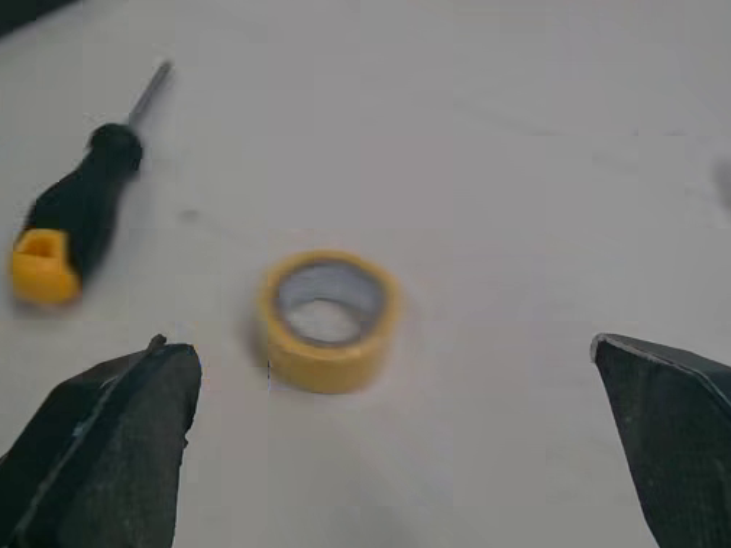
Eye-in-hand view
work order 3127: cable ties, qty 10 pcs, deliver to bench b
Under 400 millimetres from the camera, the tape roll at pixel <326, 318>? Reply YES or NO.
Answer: YES
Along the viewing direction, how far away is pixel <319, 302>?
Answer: 197 millimetres
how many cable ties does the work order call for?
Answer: 10 pcs
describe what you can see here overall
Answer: a roll of yellow tape sits on a pale, slightly marked surface, with a dark-handled screwdriver with a yellow end off to the upper left. two dark gripper fingers come in from the lower left and right edges. the picture is a bit blurry.
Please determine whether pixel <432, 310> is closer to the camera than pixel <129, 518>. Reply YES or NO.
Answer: NO
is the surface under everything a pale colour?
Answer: yes, it's a whitish or light grey surface.
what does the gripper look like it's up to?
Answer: probably reaching to pick something up
